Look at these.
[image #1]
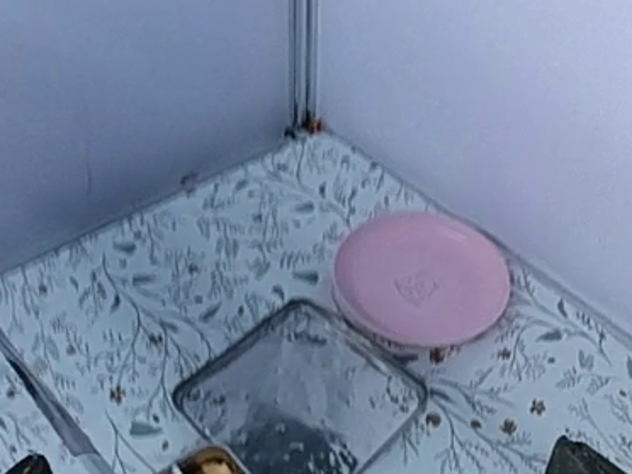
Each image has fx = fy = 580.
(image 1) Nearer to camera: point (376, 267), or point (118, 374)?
point (118, 374)

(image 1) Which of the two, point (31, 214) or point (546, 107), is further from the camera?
point (31, 214)

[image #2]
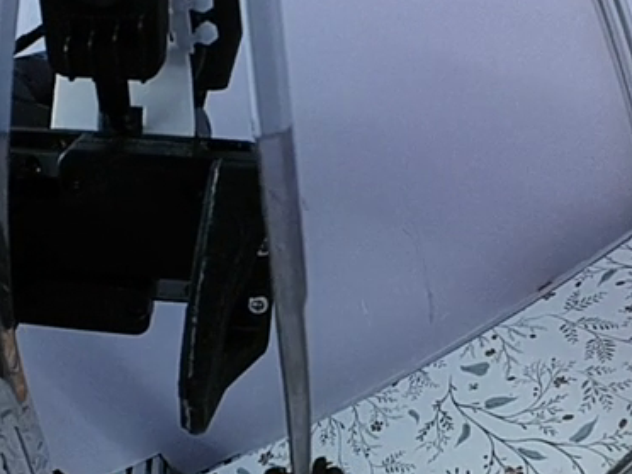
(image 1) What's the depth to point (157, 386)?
roughly 54.8 centimetres

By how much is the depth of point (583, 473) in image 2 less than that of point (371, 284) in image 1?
25.7 centimetres

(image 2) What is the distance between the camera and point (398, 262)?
roughly 64.6 centimetres

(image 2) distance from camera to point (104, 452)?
roughly 65.0 centimetres

